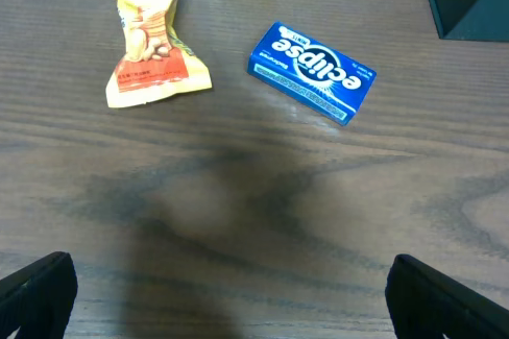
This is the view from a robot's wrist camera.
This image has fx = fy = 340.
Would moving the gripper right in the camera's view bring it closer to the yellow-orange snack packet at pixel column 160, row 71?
no

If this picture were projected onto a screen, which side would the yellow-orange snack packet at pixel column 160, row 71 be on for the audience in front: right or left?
left

